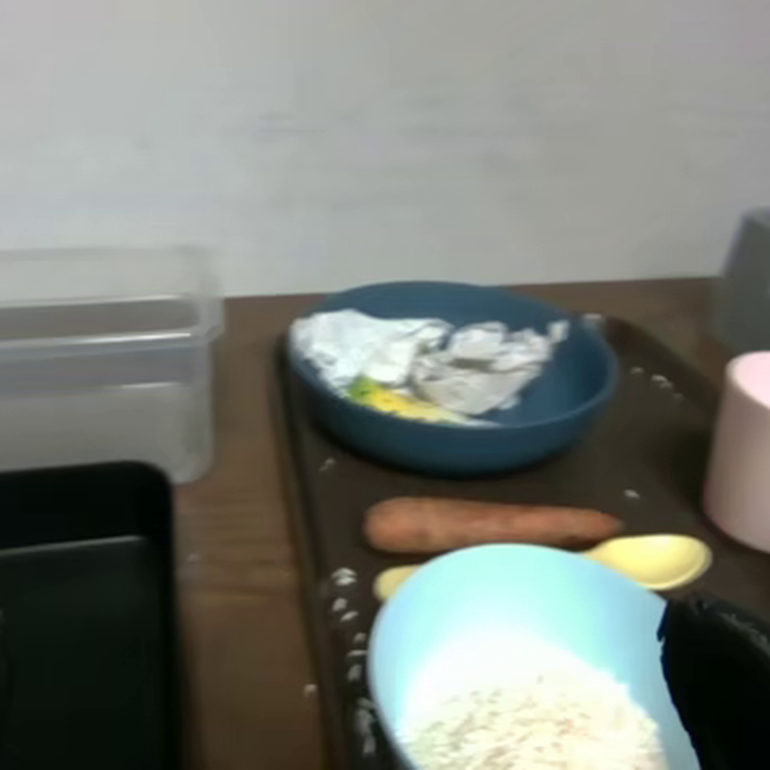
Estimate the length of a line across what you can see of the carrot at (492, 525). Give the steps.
Real span ≈ 13.1 cm
Opposite edges: (364, 525), (621, 525)
Span in the image = 621 − 364 = 257 px
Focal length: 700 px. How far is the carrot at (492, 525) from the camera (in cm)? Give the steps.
Depth = focal length × real span / span in the image = 700 × 13.1 / 257 = 35.7 cm
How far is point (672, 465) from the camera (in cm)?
41.5
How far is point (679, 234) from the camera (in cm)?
67.0
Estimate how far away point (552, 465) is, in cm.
41.1
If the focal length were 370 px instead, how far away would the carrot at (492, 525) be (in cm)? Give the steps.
Depth = focal length × real span / span in the image = 370 × 13.1 / 257 = 18.9 cm
